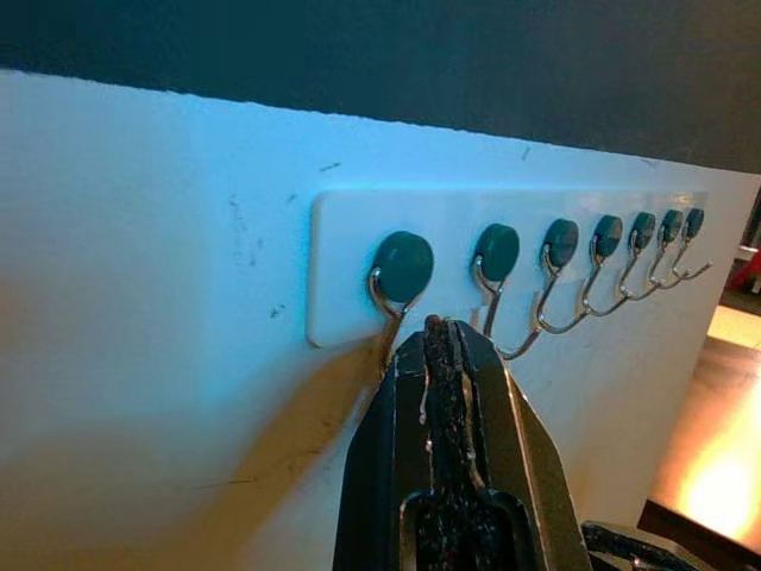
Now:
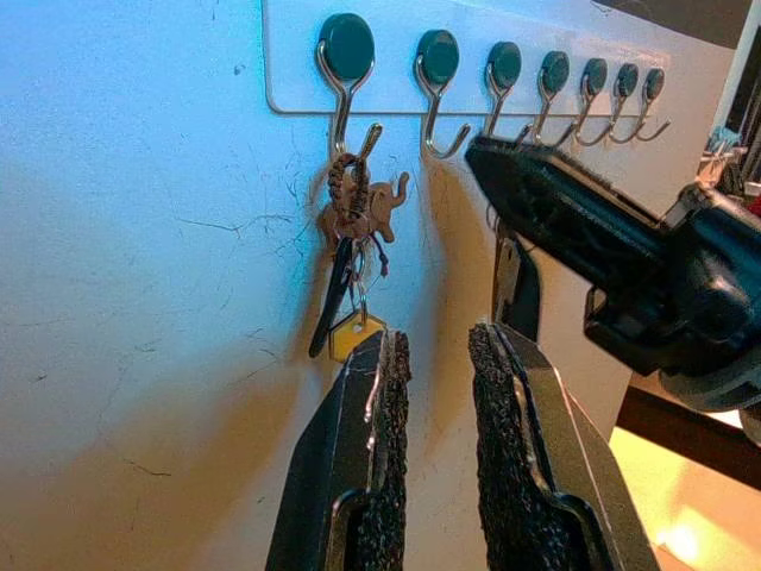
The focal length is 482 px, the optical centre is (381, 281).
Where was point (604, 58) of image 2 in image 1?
[652, 211]
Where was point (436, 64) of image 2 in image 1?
[497, 261]
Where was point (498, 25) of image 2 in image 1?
[555, 205]
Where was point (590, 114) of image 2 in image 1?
[636, 266]
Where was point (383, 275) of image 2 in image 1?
hidden
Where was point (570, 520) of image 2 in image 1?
on the gripper
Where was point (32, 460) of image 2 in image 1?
out of view
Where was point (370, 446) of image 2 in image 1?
on the gripper
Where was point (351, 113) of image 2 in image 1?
[400, 331]
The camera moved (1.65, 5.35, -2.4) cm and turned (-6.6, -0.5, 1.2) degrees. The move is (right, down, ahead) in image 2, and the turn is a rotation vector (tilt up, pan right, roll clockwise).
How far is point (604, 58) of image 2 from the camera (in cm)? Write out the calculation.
In image 1: (652, 211)
Lens distortion: small
Without the rotation = (652, 211) rotated by (6.6, 0.5, -1.2) degrees = (662, 147)
Shift in y = 147 − 58 = 89 px
Pixels from centre = 147 − 281 = -134 px
Depth = (focal length × move down − pixels from centre × move ahead) / shift = (482 × 5.35 − (-134) × (-2.4)) / 89 = (2578.7 − 321.6) / 89 = 2257.1 / 89 = 25.4 cm
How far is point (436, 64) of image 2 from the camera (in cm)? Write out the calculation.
In image 1: (497, 261)
Lens distortion: small
Without the rotation = (497, 261) rotated by (6.6, 0.5, -1.2) degrees = (502, 202)
Shift in y = 202 − 64 = 138 px
Pixels from centre = 202 − 281 = -79 px
Depth = (focal length × move down − pixels from centre × move ahead) / shift = (482 × 5.35 − (-79) × (-2.4)) / 138 = (2578.7 − 189.6) / 138 = 2389.1 / 138 = 17.3 cm
